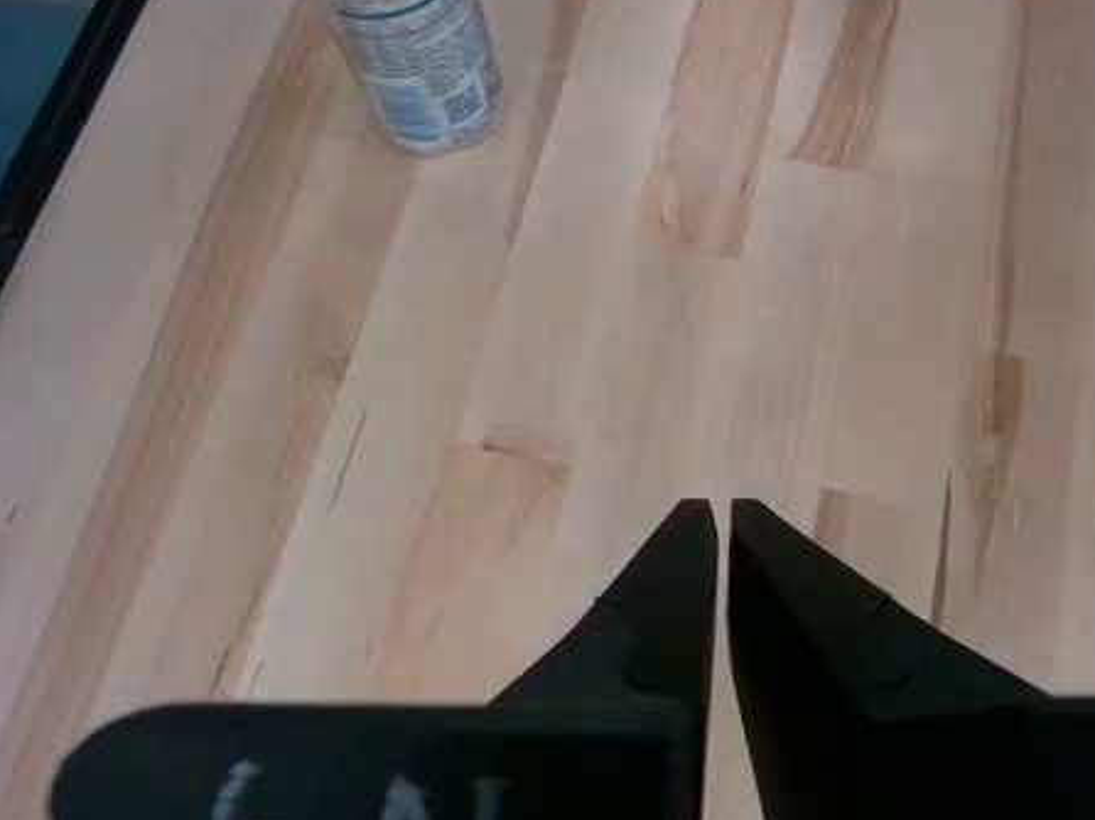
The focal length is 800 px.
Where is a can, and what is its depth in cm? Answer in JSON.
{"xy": [406, 8], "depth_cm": 24.8}
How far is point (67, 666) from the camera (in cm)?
26.4
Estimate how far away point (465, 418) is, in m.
0.288
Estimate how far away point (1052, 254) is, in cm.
30.7
